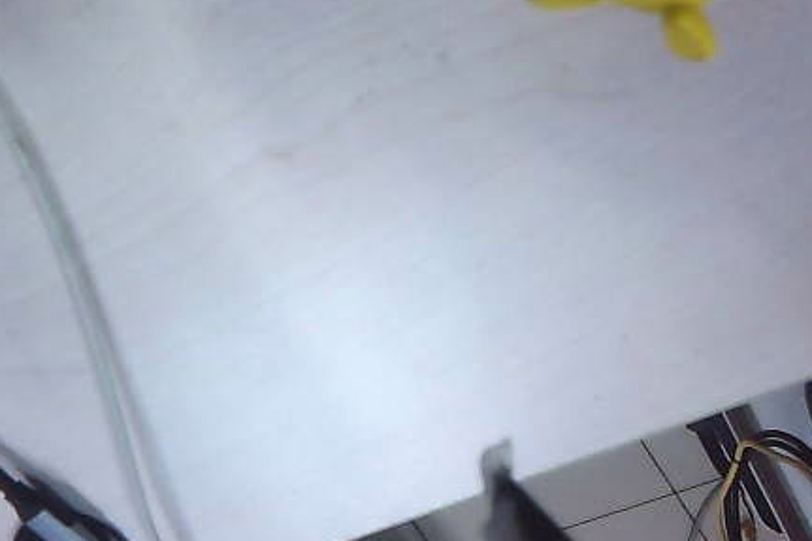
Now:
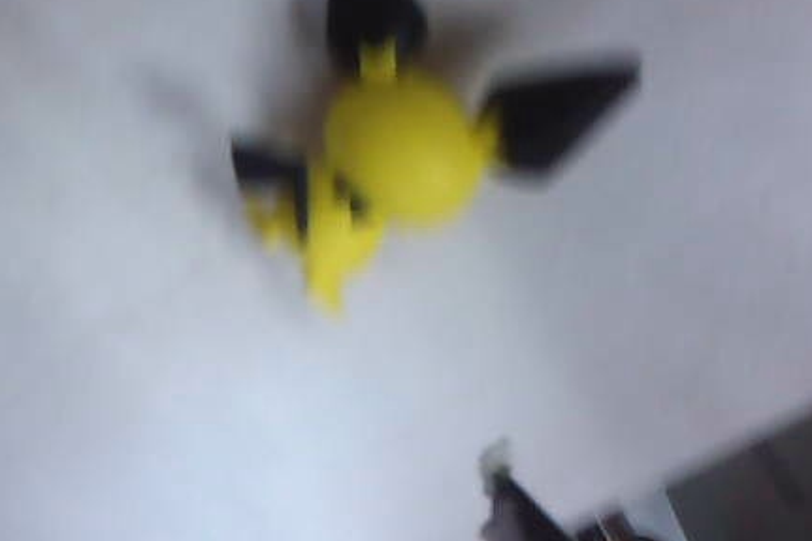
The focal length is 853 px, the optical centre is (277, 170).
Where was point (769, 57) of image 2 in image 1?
out of view
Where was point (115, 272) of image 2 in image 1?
[268, 99]
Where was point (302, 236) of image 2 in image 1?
moved
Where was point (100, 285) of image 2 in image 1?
[252, 112]
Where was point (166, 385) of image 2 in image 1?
[316, 219]
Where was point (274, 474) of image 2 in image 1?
[423, 315]
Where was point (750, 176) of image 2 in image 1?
out of view
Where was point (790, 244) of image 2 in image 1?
out of view
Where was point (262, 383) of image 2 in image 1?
[417, 222]
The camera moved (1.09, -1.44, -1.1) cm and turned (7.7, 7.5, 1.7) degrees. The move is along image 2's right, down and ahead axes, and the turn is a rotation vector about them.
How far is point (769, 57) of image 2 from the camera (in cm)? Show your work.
Match in image 1: out of view, so can't triangulate
Estimated depth ≈ 18.5 cm
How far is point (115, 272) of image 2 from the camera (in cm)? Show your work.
Match in image 1: (268, 99)
Lens distortion: small
Corrected for the turn = (268, 99) rotated by (-7.7, -7.5, -1.7) degrees = (155, 216)
Shift in y = 216 - 272 = -56 px
Pixels from centre = 216 - 170 = 46 px
Depth = (focal length * move down - pixels from centre * move ahead) / shift = (853 * (-1.44) - 46 * (-1.1)) / (-56) = (-1228.32 - (-50.6)) / (-56) = -1177.72 / (-56) = 21.0 cm
